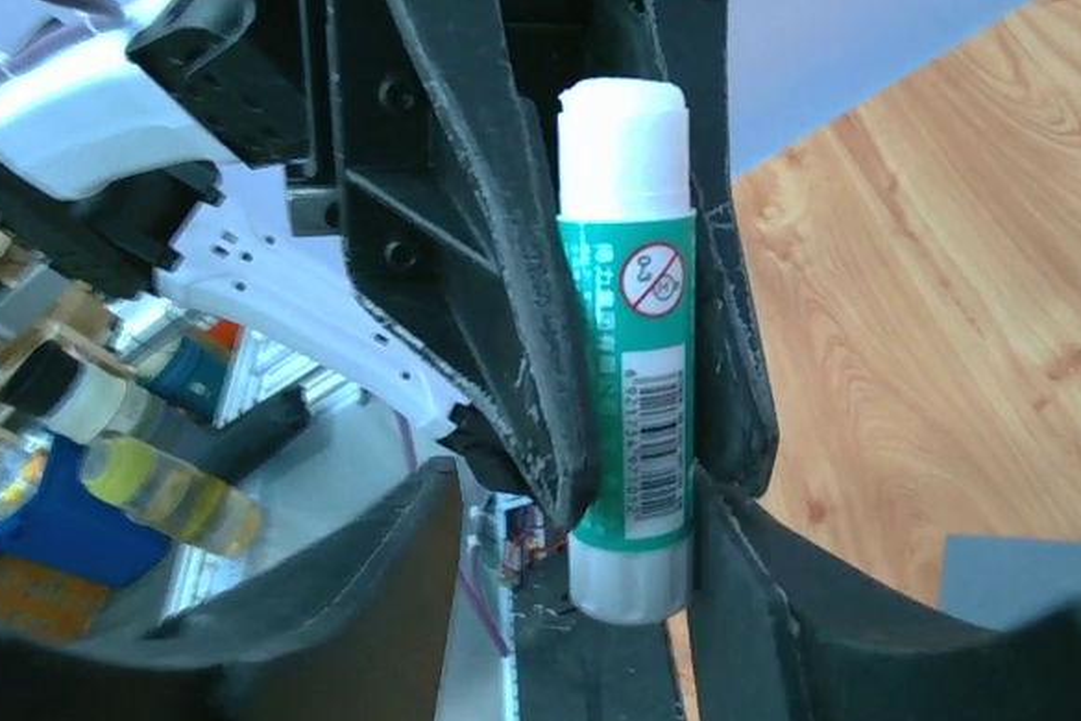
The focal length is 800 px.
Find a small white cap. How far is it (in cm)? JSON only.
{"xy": [625, 115], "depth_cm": 9.7}
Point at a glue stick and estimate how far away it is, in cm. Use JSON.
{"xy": [625, 220], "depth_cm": 10.0}
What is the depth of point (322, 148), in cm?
15.6
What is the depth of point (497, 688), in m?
0.56
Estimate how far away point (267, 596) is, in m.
0.08
